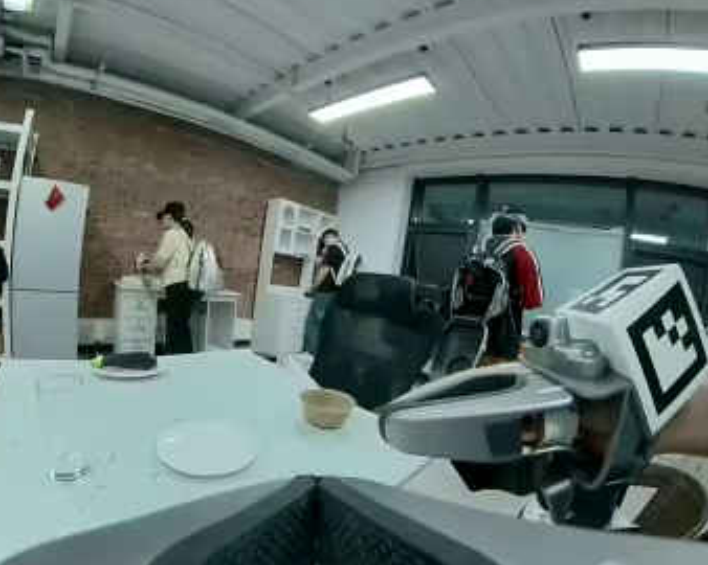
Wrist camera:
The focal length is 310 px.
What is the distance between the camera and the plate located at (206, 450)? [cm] The camera is 39.7 centimeters from the plate located at (206, 450).
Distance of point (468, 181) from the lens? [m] Somewhere near 4.051 meters.
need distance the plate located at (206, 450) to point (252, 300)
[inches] roughly 144.0 inches
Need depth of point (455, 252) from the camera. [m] Roughly 4.036 meters from the viewpoint.
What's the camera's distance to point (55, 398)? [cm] Maybe 24.3 centimeters.
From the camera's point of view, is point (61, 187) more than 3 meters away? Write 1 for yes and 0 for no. 0
